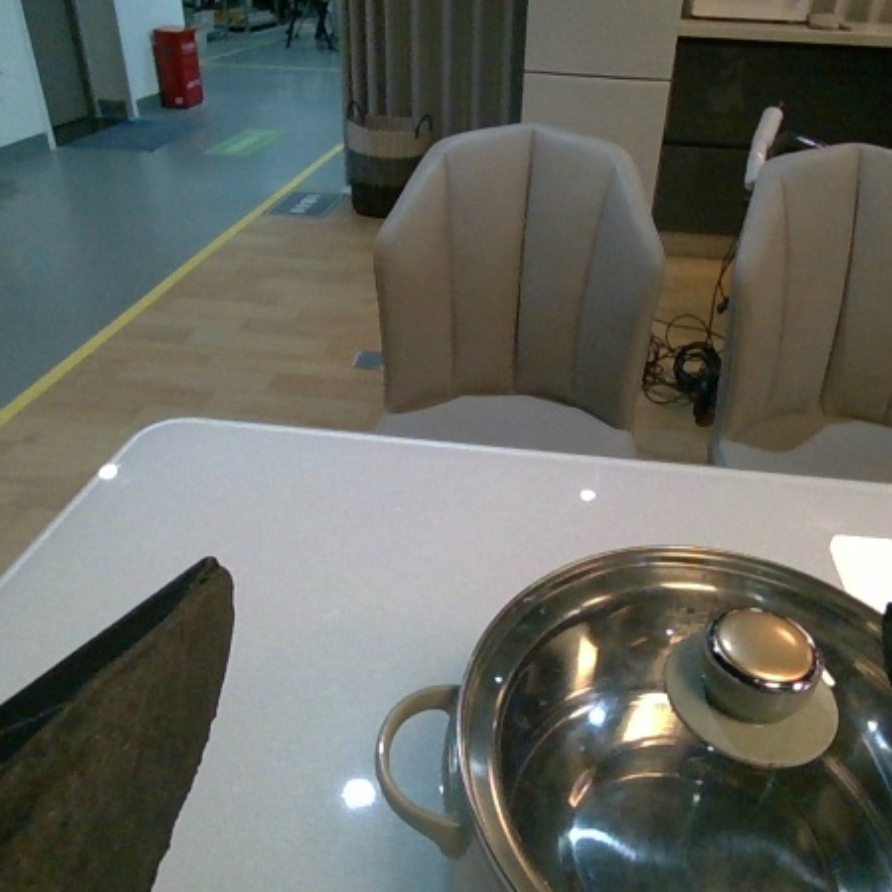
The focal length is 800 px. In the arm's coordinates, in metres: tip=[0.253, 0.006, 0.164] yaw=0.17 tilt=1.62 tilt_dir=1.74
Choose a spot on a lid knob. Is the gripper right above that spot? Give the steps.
Lid knob: at (763, 654)
Going straight down, the gripper lands: below the picture
Offset right in the picture ≈ 0.106 m
Offset up in the picture ≈ 0.152 m
Picture right, in the arm's axes = (cos(yaw), sin(yaw)) = (cos(0.17), sin(0.17)) = (0.986, 0.169)
Picture up, in the arm's axes = (-sin(yaw), cos(yaw)) = (-0.169, 0.986)
Move = offset right × picture right + offset up × picture up = 0.106 × (0.986, 0.169) + 0.152 × (-0.169, 0.986) = (0.079, 0.168) m
Goal = tip + move = (0.253, 0.006) + (0.079, 0.168) = (0.332, 0.174) m
Length of the move = √(0.079² + 0.168²) = 0.186 m
Lined up (within 0.02 m)? 0.186 ≥ 0.02, so no
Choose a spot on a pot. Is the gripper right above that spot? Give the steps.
Pot: at (529, 734)
Going straight down, the gripper lands: below the picture
Offset right in the picture ≈ 0.024 m
Offset up in the picture ≈ 0.204 m
Picture right, in the arm's axes = (cos(yaw), sin(yaw)) = (cos(0.17), sin(0.17)) = (0.986, 0.169)
Picture up, in the arm's axes = (-sin(yaw), cos(yaw)) = (-0.169, 0.986)
Move = offset right × picture right + offset up × picture up = 0.024 × (0.986, 0.169) + 0.204 × (-0.169, 0.986) = (-0.011, 0.205) m
Goal = tip + move = (0.253, 0.006) + (-0.011, 0.205) = (0.242, 0.211) m
Length of the move = √((-0.011)² + 0.205²) = 0.205 m
Lined up (within 0.02 m)? 0.205 ≥ 0.02, so no
